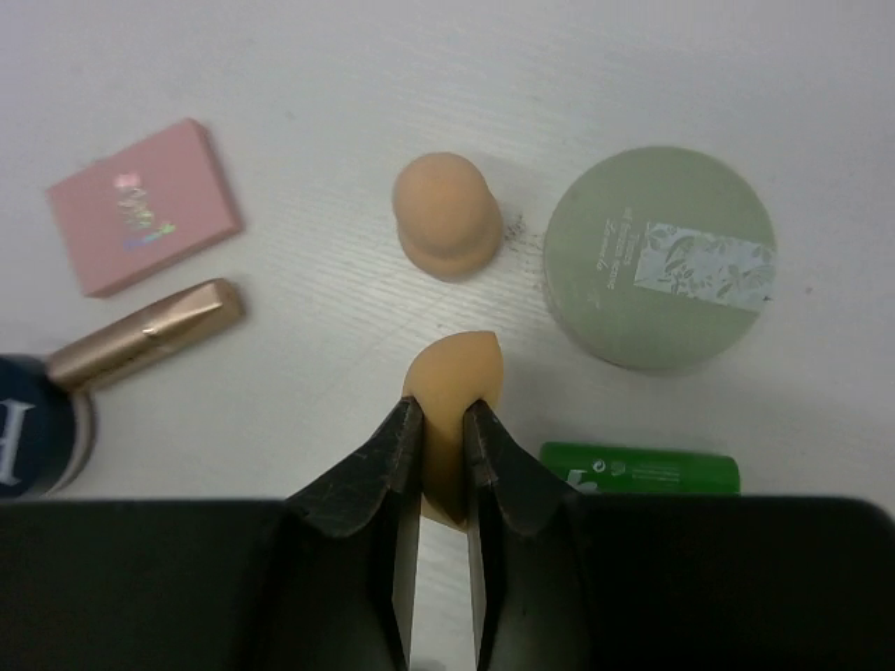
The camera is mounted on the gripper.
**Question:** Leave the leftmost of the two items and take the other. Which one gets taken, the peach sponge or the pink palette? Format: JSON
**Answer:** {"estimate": "the peach sponge"}

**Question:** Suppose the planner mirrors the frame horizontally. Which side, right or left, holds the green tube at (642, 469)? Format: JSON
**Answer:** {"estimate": "left"}

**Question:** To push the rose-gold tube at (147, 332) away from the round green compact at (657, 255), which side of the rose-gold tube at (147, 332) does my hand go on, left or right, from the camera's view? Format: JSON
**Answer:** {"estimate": "right"}

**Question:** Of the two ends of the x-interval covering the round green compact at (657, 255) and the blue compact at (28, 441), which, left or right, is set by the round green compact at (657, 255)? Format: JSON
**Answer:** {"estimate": "right"}

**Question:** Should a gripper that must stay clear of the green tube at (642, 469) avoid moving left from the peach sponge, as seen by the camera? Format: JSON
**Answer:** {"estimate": "no"}

